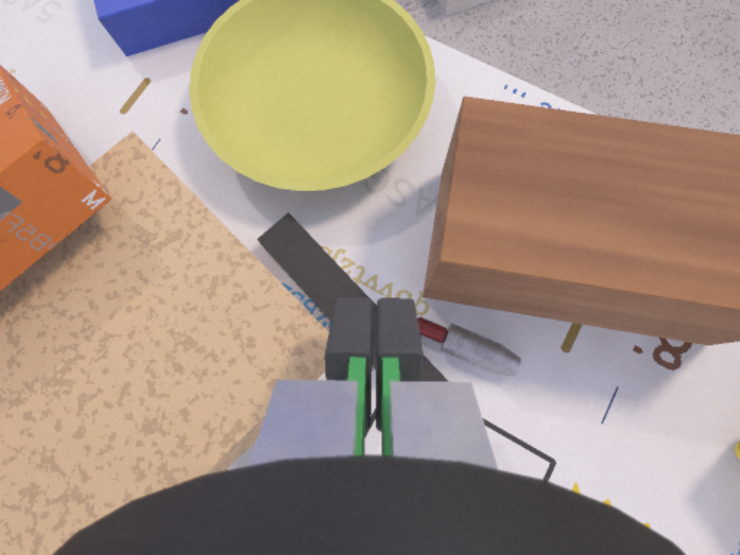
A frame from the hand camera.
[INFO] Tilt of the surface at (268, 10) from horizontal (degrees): 53 deg
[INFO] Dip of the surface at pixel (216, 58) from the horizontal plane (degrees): 55 deg
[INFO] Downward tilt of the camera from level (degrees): 76 deg
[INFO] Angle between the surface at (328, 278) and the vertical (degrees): 90 deg
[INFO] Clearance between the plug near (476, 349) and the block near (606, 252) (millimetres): 8 mm
